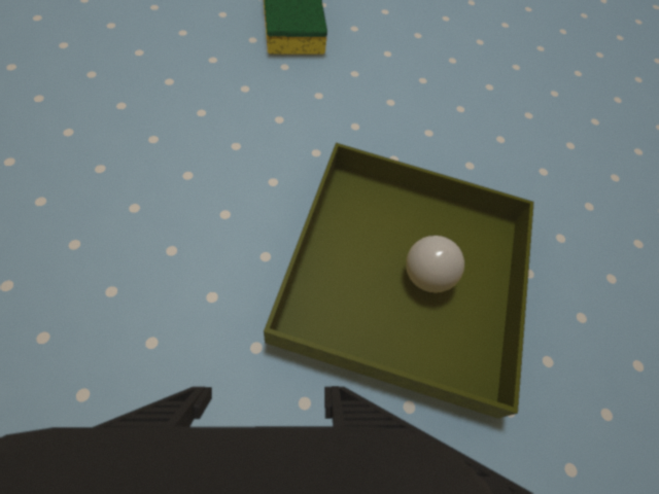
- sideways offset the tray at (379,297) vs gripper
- Right 2.4 inches
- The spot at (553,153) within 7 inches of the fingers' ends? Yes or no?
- No
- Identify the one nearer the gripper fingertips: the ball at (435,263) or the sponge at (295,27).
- The ball
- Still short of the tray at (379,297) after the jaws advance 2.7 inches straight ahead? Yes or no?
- Yes
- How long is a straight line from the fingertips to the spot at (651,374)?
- Approx. 11.9 inches
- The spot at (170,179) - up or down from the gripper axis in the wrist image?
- Up
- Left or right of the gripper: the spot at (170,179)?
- Left
